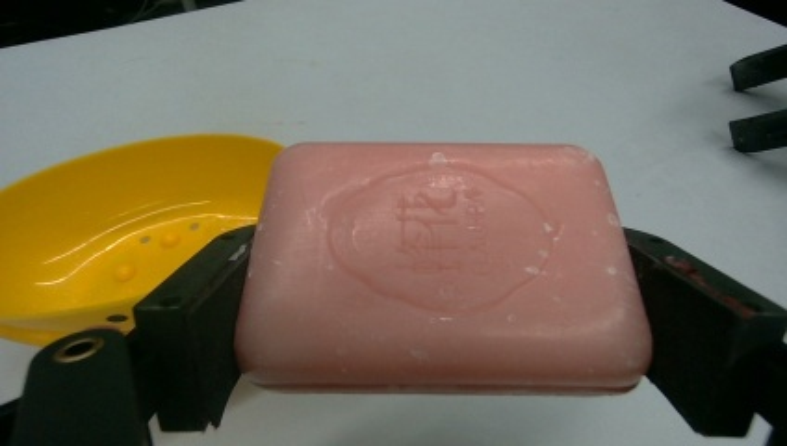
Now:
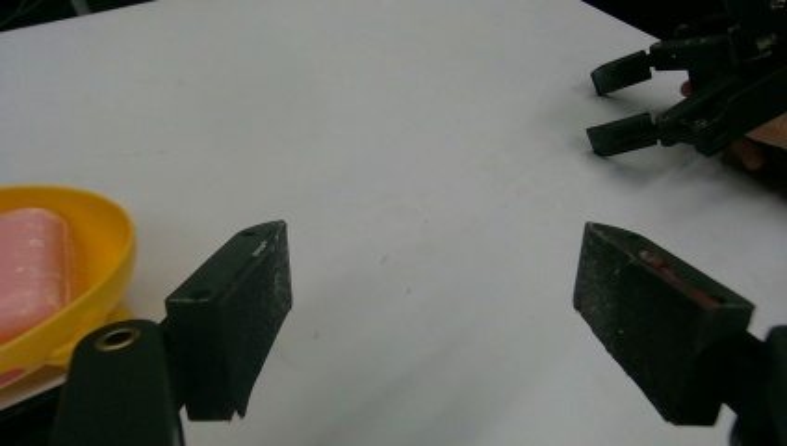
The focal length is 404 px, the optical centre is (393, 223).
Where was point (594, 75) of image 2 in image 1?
[734, 69]
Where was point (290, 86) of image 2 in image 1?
[416, 68]
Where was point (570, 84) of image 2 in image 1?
[703, 79]
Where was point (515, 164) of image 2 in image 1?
[646, 155]
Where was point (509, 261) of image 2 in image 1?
hidden
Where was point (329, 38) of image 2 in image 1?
[450, 25]
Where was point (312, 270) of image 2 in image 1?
hidden
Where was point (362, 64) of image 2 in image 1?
[484, 51]
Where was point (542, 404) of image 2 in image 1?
hidden
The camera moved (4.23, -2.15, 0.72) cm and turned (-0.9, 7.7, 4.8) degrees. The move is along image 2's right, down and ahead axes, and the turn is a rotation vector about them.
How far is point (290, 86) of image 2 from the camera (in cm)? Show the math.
Match in image 1: (416, 68)
Lens distortion: small
With the camera's turn undone = (416, 68) rotated by (0.9, -7.7, -4.8) degrees = (348, 61)
Parallax in x = 348 - 290 = 58 px
Pixels from centre = 348 - 393 = -45 px
Depth = (focal length · move right - pixels from centre · move ahead) / parallax = (404 · 4.23 - (-45) · 0.72) / 58 = (1708.92 - (-32.4)) / 58 = 1741.32 / 58 = 30.0 cm
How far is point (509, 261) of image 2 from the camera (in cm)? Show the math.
Match in image 1: hidden, so can't triangulate
Depth ≈ 22.7 cm
